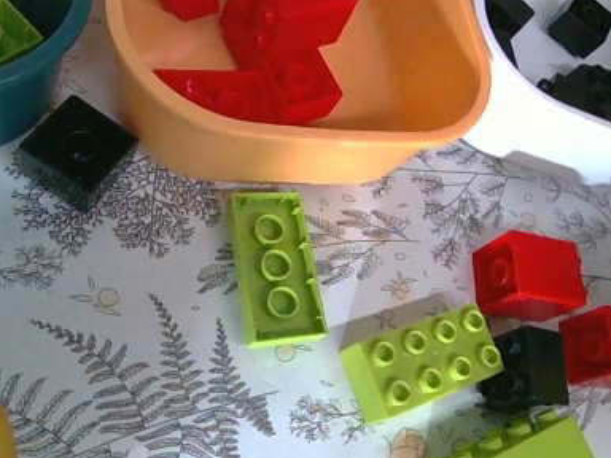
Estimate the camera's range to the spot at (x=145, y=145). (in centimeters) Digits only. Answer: 25.2
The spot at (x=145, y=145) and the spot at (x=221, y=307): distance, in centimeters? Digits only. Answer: 7.3
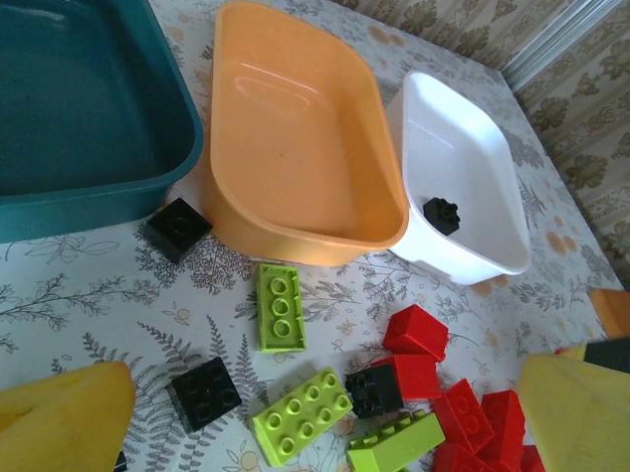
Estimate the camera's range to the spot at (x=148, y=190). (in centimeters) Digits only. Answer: 21.6
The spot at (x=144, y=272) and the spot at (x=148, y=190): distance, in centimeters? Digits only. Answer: 6.8
